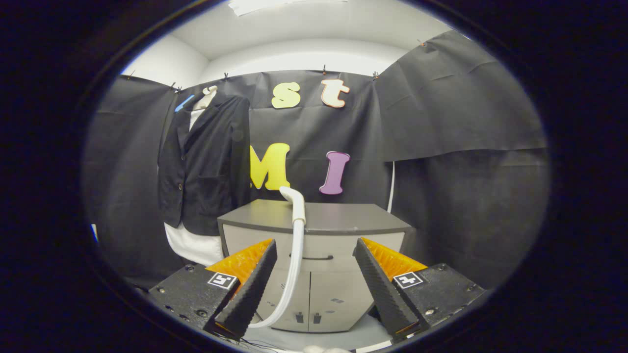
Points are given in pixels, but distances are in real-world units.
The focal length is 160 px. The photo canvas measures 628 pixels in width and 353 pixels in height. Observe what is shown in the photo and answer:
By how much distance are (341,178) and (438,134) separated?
660 millimetres

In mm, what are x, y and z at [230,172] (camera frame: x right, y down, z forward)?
(-293, -40, 486)

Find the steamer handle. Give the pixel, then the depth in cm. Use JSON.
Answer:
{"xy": [296, 203], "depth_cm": 44.8}

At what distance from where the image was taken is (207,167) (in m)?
0.44

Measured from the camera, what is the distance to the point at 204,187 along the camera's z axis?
1.440 ft

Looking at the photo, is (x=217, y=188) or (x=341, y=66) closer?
(x=217, y=188)

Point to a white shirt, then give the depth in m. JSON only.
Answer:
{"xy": [194, 247], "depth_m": 0.418}

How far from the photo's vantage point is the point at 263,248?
0.402ft

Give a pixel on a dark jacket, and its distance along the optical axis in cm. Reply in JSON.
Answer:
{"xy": [206, 166], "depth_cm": 44.4}

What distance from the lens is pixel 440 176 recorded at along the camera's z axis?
54.4 centimetres

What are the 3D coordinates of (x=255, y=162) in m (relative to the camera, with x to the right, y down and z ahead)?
(-0.360, -0.140, 0.879)

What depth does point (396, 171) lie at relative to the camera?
89.2 cm

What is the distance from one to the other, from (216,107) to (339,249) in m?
0.69

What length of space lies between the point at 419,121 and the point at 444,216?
498 mm

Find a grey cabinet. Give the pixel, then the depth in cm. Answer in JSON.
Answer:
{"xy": [314, 230], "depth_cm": 36.9}

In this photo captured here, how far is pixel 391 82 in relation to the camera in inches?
28.48

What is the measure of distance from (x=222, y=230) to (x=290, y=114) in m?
0.84

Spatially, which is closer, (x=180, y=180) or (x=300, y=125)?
(x=180, y=180)

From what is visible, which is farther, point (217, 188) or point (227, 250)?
point (217, 188)

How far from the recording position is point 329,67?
905mm

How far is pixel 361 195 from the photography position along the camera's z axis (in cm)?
100.1
